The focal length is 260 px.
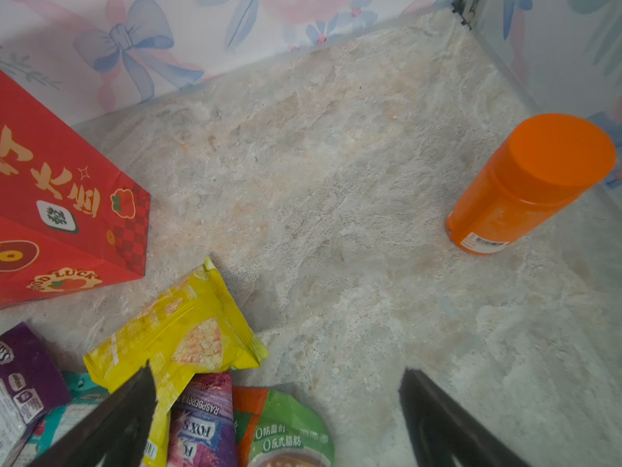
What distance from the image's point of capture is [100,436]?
0.060 meters

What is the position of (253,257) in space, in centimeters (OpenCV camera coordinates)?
(-6.5, 2.5, 28.3)

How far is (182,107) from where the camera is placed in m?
0.385

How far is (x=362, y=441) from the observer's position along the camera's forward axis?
0.708ft

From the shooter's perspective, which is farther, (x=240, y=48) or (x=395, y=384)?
(x=240, y=48)

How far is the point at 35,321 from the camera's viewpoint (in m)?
0.276

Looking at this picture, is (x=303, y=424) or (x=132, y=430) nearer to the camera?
(x=132, y=430)

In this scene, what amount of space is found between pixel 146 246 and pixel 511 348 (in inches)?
14.79

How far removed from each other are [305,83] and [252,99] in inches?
3.09

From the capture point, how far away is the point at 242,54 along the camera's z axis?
41.2 cm

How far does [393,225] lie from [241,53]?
1.156 feet

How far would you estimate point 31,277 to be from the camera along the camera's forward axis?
0.205 m

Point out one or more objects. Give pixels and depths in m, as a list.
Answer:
- orange bottle (523, 190): 0.180 m
- yellow packet (184, 336): 0.195 m

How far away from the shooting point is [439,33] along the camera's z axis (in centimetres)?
38.0

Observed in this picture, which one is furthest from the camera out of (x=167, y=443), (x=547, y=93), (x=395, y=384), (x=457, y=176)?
(x=547, y=93)

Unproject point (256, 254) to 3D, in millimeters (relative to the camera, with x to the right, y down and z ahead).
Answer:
(-63, 22, 284)

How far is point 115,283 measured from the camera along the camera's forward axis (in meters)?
0.276

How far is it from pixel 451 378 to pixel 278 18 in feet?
1.539
